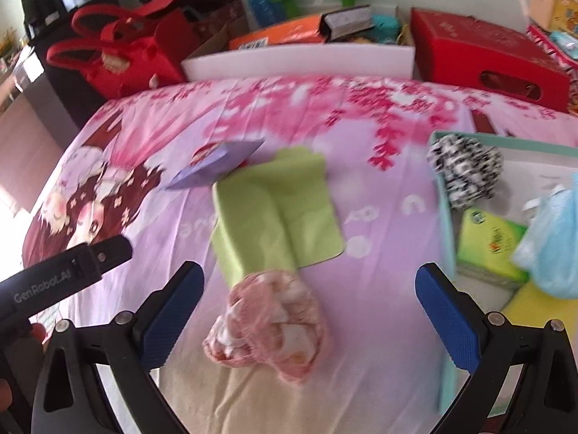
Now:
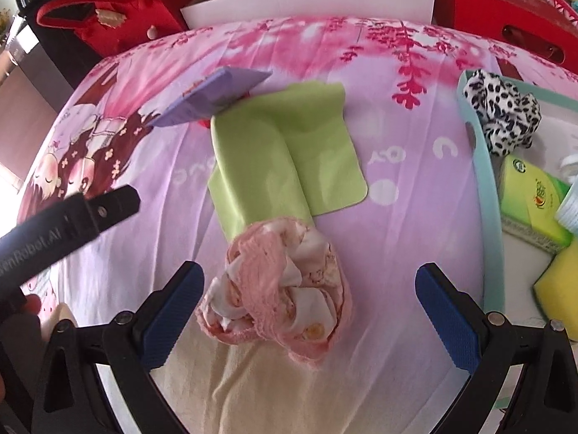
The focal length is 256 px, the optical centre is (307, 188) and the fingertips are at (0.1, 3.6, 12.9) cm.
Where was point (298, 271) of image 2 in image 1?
[285, 311]
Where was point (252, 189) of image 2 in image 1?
[248, 244]
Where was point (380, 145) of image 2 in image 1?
[356, 205]
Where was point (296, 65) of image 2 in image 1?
[286, 129]
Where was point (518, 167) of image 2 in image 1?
[478, 218]
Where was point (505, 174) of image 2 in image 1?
[463, 227]
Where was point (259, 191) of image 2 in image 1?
[254, 246]
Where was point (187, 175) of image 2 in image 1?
[192, 229]
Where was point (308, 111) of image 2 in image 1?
[294, 178]
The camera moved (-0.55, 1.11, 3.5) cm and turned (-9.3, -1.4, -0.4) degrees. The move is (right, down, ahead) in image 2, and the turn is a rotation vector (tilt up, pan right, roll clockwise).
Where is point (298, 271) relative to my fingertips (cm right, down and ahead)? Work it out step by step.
In image 1: (285, 311)
Lens distortion: small
Without the rotation = (285, 311) rotated by (9.3, 1.4, 0.4) degrees = (292, 263)
Disparity in y = 263 - 271 = -8 px, too small to triangulate
Depth by eye: about 9.9 cm
Right of the camera = (x - centre x) * depth / focal length = (298 - 307) * 9.9 / 256 = -0.3 cm
Down from the camera = (y - centre y) * depth / focal length = (271 - 188) * 9.9 / 256 = 3.2 cm
From the fingertips = (right, down, depth) - fingertips = (-0.3, 3.2, 9.9) - (0.1, 3.6, 12.9) = (-0.4, -0.4, -3.0) cm
Between the fingers? maybe
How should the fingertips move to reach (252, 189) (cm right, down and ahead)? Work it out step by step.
In image 1: (248, 244)
Lens distortion: too large to triangulate
Depth by eye: about 15.3 cm
Right of the camera = (x - centre x) * depth / focal length = (252 - 307) * 15.3 / 256 = -3.3 cm
Down from the camera = (y - centre y) * depth / focal length = (189 - 188) * 15.3 / 256 = 0.1 cm
From the fingertips = (right, down, depth) - fingertips = (-3.3, 0.1, 15.3) - (0.1, 3.6, 12.9) = (-3.4, -3.5, 2.4) cm
Between the fingers? no
